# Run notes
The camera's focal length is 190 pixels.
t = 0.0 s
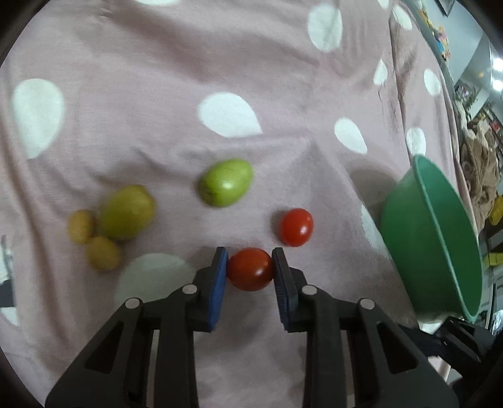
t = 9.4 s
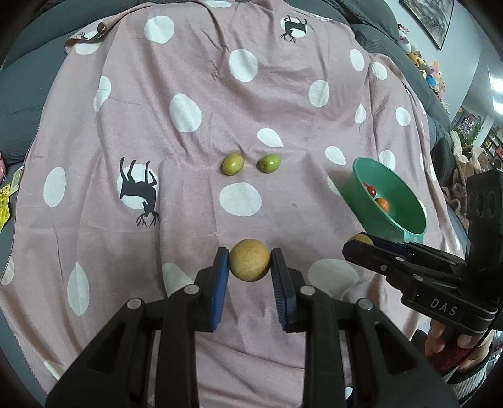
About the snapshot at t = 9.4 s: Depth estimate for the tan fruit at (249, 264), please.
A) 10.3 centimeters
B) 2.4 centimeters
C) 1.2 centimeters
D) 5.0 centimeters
A) 10.3 centimeters
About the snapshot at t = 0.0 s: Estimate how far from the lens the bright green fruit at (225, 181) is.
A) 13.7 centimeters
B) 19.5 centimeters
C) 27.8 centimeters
A) 13.7 centimeters
